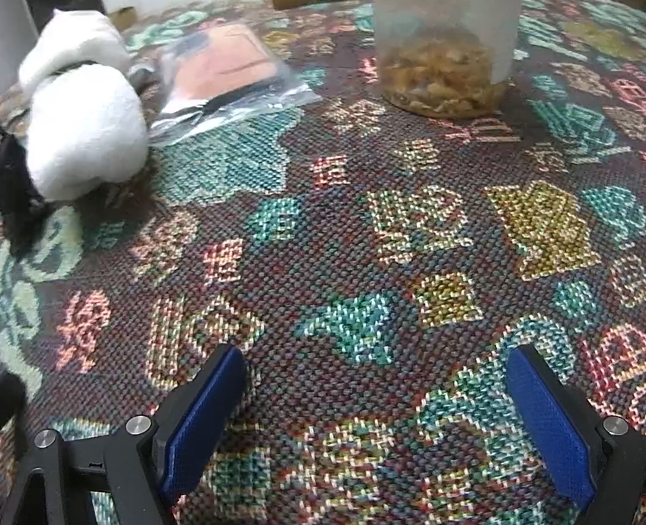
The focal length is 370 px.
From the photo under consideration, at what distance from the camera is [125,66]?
18.1 centimetres

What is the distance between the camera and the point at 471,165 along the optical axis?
161 mm

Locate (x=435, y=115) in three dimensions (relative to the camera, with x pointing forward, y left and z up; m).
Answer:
(0.184, -0.061, 0.081)

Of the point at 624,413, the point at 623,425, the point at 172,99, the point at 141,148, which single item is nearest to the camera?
the point at 623,425

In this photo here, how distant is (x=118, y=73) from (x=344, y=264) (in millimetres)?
162

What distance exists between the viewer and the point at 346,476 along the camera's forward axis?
0.10 metres

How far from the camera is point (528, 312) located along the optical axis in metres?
0.12

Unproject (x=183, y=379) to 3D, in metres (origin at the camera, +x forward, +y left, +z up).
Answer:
(0.121, 0.051, -0.042)

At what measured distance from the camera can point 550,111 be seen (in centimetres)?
18.0

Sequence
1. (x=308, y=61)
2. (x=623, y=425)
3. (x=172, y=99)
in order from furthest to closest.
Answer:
1. (x=308, y=61)
2. (x=172, y=99)
3. (x=623, y=425)

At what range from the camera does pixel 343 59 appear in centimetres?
23.6

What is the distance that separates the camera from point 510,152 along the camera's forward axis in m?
0.16

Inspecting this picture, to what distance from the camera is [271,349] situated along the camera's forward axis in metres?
0.12

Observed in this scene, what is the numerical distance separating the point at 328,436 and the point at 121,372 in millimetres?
86

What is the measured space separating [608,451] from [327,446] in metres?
0.08

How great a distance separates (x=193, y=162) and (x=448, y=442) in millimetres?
180

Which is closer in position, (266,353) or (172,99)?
(266,353)

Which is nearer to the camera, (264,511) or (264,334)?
(264,511)

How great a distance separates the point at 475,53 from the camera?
0.15 metres

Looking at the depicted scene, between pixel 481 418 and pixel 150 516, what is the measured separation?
9.6 cm

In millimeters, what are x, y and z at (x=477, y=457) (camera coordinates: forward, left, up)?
(93, -45, -60)

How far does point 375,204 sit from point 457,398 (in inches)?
3.41
